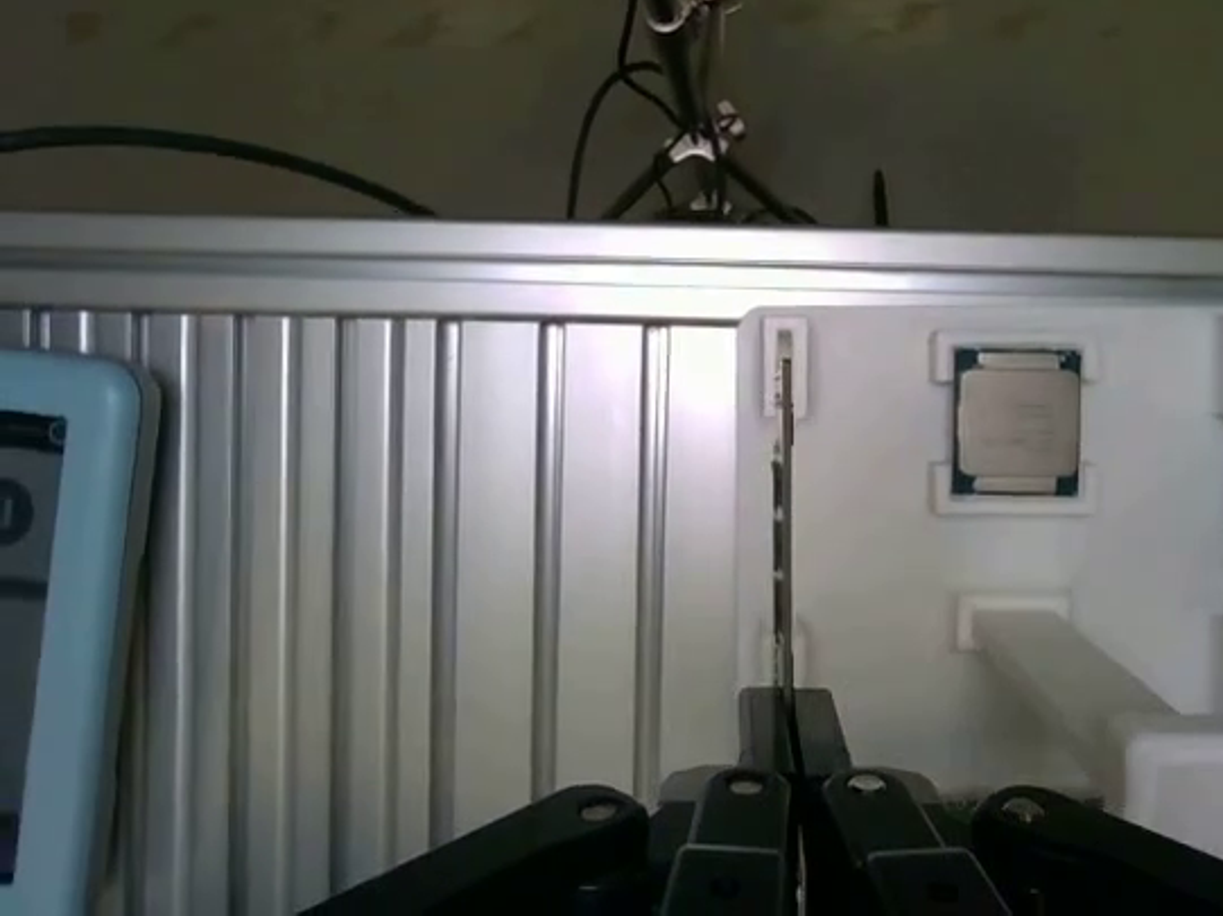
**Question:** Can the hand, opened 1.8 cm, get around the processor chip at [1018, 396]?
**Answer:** no

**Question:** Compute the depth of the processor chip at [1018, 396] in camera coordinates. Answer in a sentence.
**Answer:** Relative to the camera, the processor chip at [1018, 396] sits at a depth of 31.2 cm.

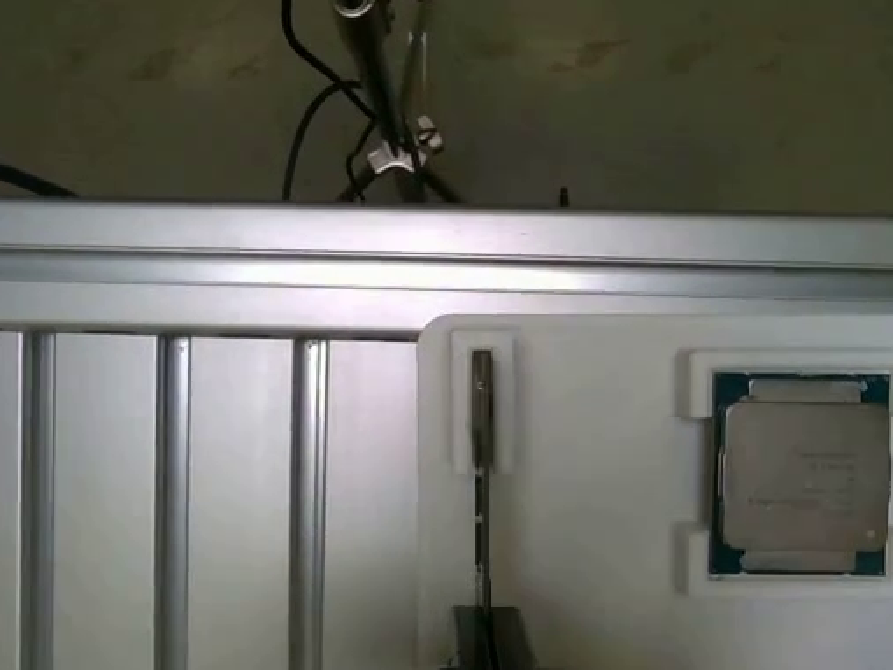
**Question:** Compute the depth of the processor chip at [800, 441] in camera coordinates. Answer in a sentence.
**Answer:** Relative to the camera, the processor chip at [800, 441] sits at a depth of 17.5 cm.

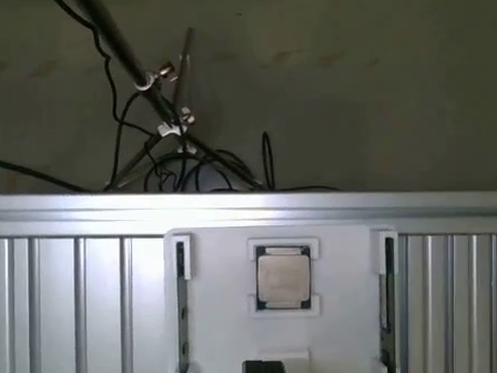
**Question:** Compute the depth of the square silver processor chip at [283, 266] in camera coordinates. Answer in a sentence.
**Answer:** Relative to the camera, the square silver processor chip at [283, 266] sits at a depth of 35.4 cm.

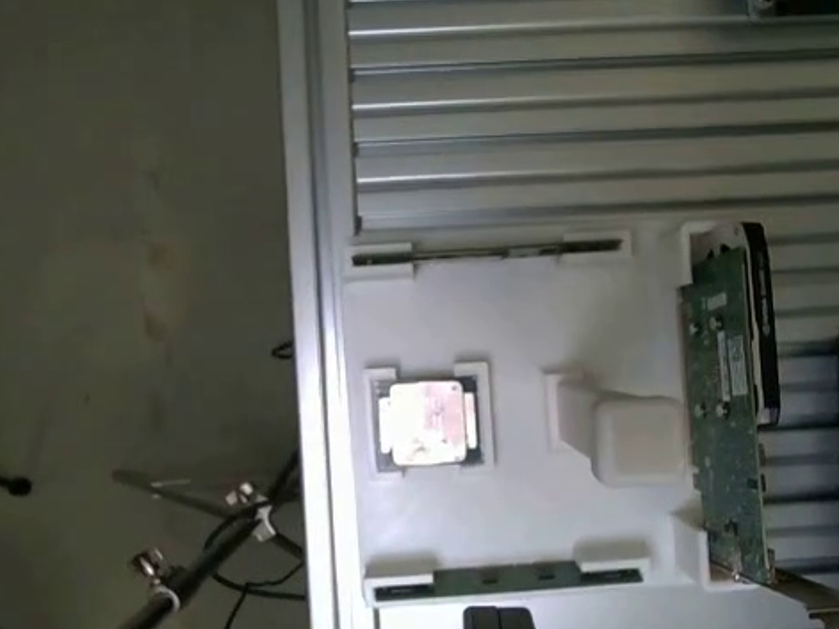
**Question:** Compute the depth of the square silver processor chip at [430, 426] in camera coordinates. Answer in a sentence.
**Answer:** Relative to the camera, the square silver processor chip at [430, 426] sits at a depth of 35.8 cm.

